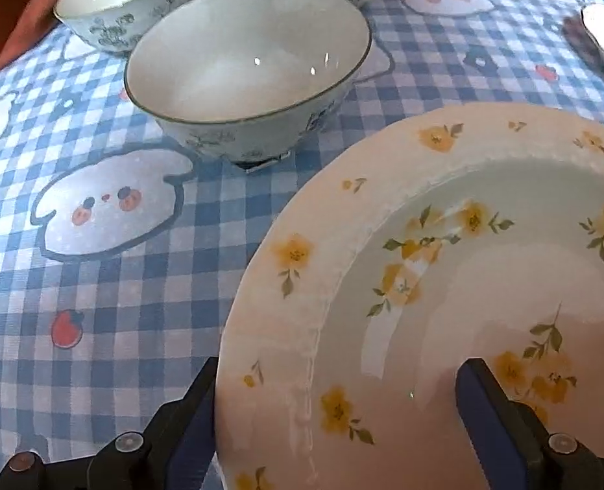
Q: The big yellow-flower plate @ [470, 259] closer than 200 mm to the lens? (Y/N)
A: Y
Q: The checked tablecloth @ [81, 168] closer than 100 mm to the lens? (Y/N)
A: N
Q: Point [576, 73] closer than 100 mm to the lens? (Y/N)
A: N
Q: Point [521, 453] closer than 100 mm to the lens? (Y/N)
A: Y
